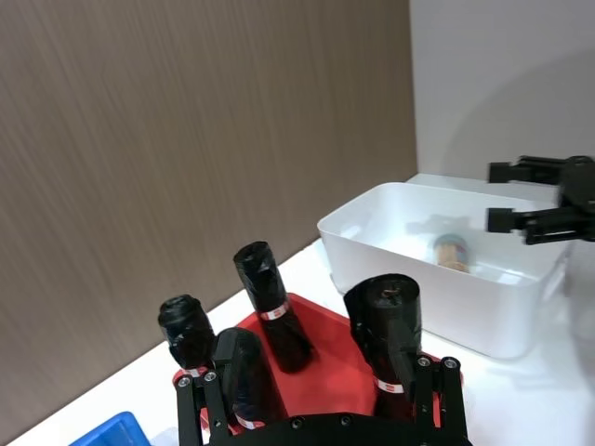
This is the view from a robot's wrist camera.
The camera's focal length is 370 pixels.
**Along the viewing direction, how far away is the white box at <400, 228>, in metres? Round it.**
roughly 0.65 m

**Which object lies further away from the lens, point <578, 136> or point <275, 348>?**
point <578, 136>

**Find which of point <314, 399> and point <581, 192> lies farther from the camera.**
point <314, 399>

**Checking: how far is point <275, 110> from my camera right now, in metres? Round it.**
roughly 0.61 m

**Depth to point <9, 315>, please. Measure in metres. Round it.**
roughly 0.41 m

